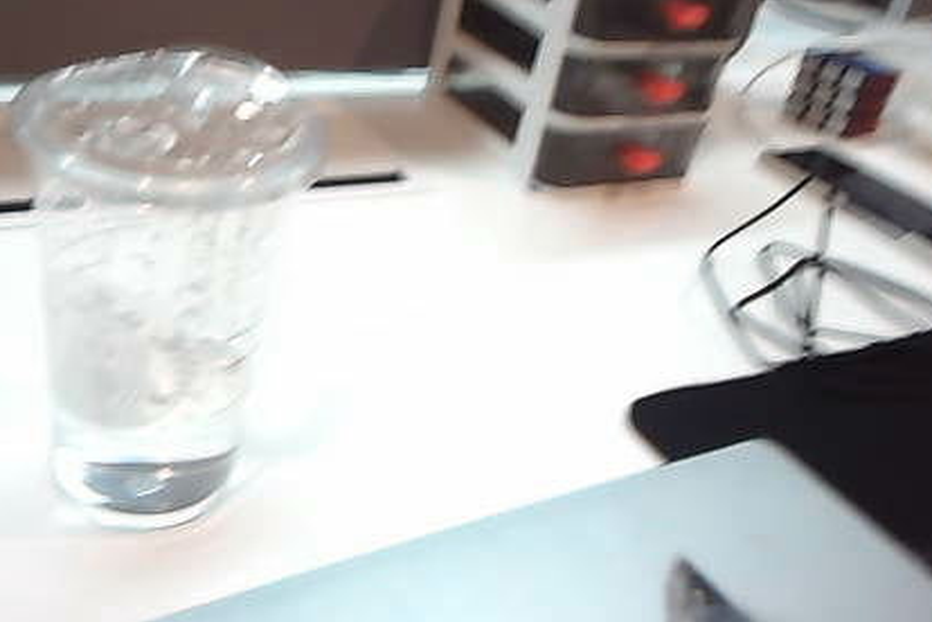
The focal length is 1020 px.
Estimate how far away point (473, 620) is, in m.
0.315
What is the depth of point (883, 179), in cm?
74.7
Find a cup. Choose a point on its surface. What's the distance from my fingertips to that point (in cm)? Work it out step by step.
Where the fingertips would meet: pixel (272, 604), depth ≈ 9.5 cm
Cup: pixel (169, 156), depth ≈ 29.5 cm
Forward = object depth - fingertip depth = 29.5 - 9.5 = 20.0 cm
Right of the fingertips ≈ -4.9 cm
Down from the fingertips ≈ -4.9 cm
Total distance = √(forward² + right² + down²) = √(20.0² + (-4.9)² + (-4.9)²) = 21.2 cm
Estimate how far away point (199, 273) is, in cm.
30.4
